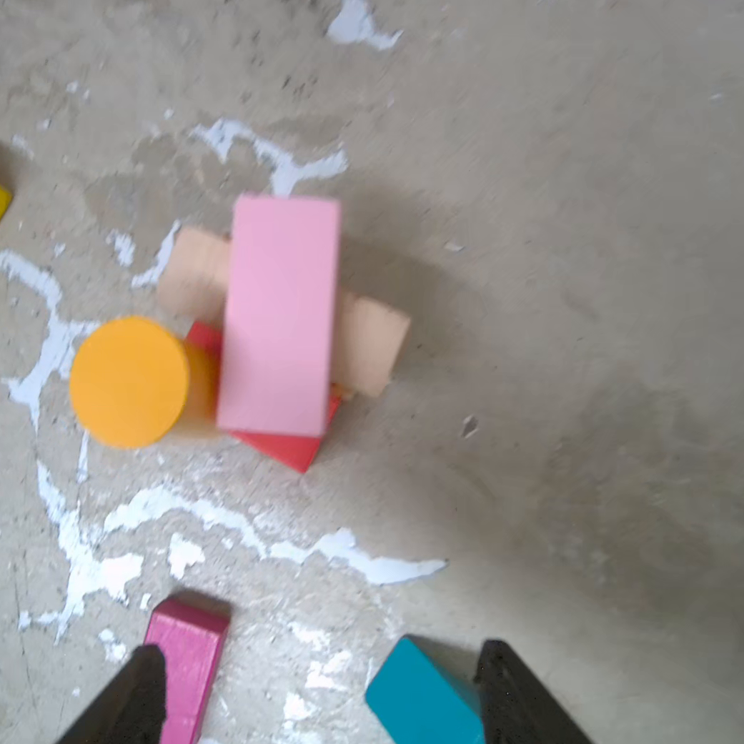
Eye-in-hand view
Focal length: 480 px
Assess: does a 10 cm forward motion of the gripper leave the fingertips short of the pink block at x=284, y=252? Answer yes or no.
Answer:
no
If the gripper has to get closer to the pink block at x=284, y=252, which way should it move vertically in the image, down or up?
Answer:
up
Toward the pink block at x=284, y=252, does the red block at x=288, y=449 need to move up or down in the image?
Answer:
up
